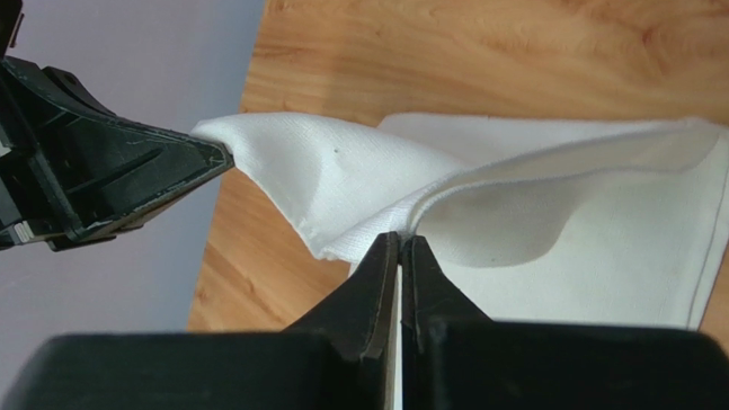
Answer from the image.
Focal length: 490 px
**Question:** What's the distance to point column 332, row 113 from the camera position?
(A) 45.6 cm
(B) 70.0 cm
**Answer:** (A) 45.6 cm

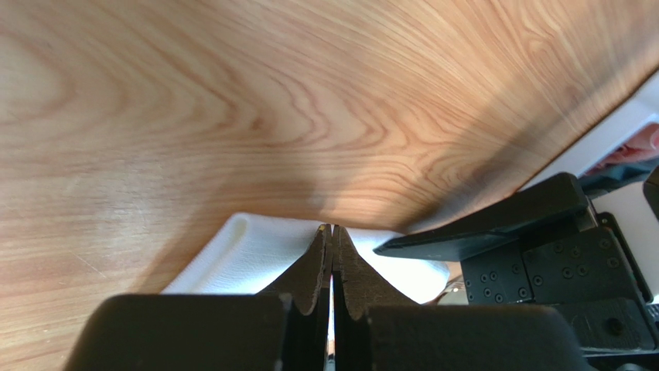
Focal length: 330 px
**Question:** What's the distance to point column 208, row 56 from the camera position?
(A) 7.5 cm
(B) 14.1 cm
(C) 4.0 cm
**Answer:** (A) 7.5 cm

